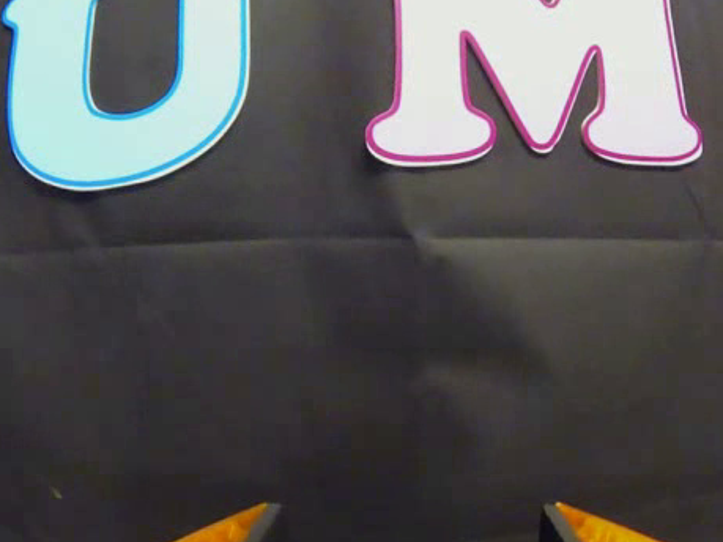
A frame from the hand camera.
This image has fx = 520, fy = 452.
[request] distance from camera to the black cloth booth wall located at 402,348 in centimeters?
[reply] 49.4 cm
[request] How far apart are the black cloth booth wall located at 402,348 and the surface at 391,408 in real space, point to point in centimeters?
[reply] 7.4 cm
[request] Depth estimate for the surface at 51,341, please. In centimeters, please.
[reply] 51.0 cm
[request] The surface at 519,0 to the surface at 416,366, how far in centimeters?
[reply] 43.4 cm
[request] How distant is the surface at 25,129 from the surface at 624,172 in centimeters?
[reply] 63.7 cm
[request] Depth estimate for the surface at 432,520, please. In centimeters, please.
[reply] 51.8 cm
